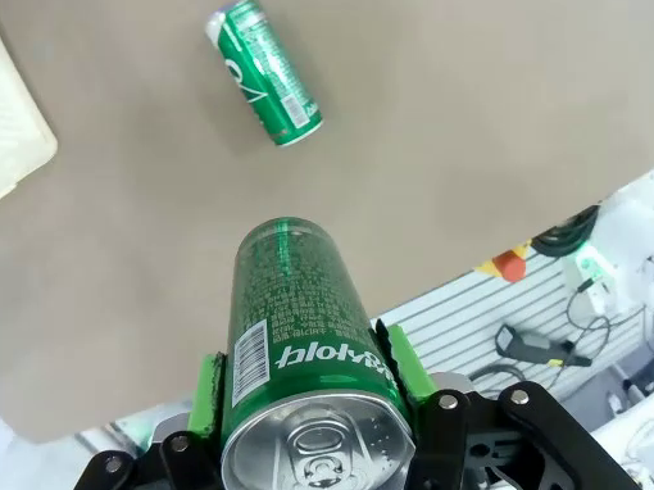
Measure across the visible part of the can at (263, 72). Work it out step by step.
True size: about 4.9 cm
Opposite edges: (238, 87), (287, 59)
Size in pixels = sqrt((287 - 238)^2 + (87 - 59)^2) = 56 px
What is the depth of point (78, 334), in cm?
54.5
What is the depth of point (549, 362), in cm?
74.7
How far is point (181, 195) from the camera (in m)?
0.473
